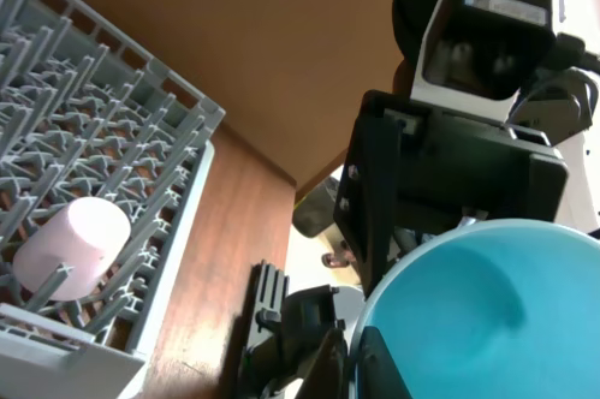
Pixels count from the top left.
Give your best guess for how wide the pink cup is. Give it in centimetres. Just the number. 7.2
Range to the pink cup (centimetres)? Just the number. 34.0
